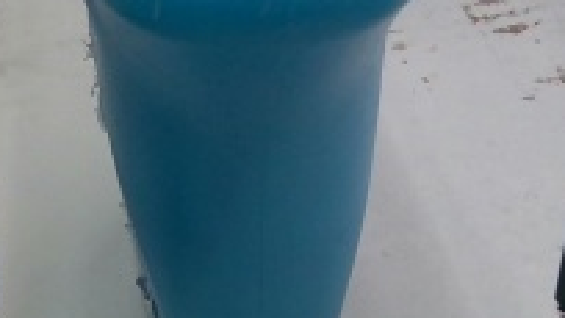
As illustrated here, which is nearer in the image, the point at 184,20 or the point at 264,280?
the point at 184,20

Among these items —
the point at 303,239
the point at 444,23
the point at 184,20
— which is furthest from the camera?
the point at 444,23

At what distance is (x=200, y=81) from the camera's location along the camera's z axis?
0.064 meters

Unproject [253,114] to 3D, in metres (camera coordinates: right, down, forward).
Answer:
(-0.004, -0.005, 0.069)

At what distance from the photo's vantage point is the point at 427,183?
0.746ft

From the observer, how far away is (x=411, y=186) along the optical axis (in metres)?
0.226

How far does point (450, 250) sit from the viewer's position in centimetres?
20.9

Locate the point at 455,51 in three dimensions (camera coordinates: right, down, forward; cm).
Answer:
(7.6, -4.8, 27.6)

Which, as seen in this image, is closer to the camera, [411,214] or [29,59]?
[411,214]

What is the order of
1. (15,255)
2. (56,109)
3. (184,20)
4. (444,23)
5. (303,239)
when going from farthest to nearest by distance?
(444,23) > (56,109) > (15,255) > (303,239) > (184,20)

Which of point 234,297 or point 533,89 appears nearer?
point 234,297

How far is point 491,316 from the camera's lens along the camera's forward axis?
195 millimetres

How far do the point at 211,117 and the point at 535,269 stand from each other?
0.170 m

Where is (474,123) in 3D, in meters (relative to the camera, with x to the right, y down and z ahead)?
(0.075, -0.014, 0.248)

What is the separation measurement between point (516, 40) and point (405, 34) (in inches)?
1.93

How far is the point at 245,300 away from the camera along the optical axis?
102mm

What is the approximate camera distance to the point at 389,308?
19.5 centimetres

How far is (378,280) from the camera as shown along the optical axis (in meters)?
0.201

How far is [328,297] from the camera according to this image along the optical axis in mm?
114

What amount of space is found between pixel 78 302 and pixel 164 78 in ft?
0.480

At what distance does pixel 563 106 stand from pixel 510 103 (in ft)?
0.068
